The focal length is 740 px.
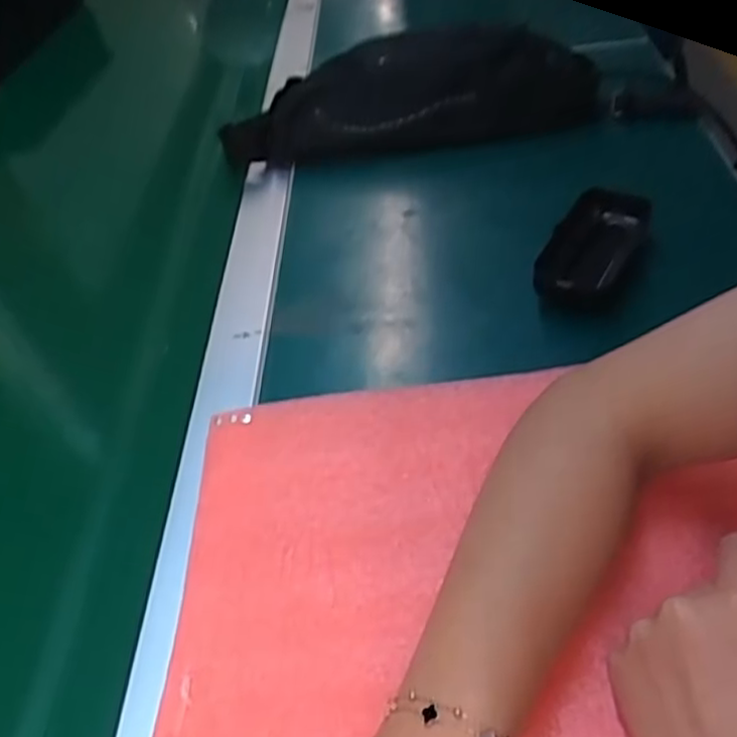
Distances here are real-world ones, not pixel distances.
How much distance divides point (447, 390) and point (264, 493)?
116 millimetres

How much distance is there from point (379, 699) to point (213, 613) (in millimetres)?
88

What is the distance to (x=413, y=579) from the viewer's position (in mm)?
343

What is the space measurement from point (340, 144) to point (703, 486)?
412mm

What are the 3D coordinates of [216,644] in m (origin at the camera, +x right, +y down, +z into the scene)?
(-0.069, 0.125, 0.335)

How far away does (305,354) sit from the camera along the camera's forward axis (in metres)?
0.473

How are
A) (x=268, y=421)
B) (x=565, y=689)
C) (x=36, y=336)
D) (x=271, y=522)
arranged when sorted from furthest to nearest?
(x=36, y=336) → (x=268, y=421) → (x=271, y=522) → (x=565, y=689)

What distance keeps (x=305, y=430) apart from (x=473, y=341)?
127mm

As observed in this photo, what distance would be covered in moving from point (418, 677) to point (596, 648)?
0.086 m

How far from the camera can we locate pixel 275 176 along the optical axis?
2.030 feet

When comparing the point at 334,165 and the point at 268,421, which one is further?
the point at 334,165

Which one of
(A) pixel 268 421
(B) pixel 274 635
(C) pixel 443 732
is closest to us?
(C) pixel 443 732

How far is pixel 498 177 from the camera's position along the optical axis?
0.571 metres

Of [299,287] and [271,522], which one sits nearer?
[271,522]

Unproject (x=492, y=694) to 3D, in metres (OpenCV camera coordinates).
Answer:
(0.044, 0.116, 0.263)

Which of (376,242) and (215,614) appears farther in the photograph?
(376,242)

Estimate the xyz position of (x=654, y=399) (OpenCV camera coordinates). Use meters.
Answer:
(0.119, 0.013, 0.307)

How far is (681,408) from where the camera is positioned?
11.95 inches

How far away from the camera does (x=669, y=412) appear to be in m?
0.305

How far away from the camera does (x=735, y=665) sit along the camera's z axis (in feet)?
0.832

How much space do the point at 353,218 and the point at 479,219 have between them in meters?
0.094

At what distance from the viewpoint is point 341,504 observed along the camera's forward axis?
0.379 m

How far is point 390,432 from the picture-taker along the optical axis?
0.408 metres
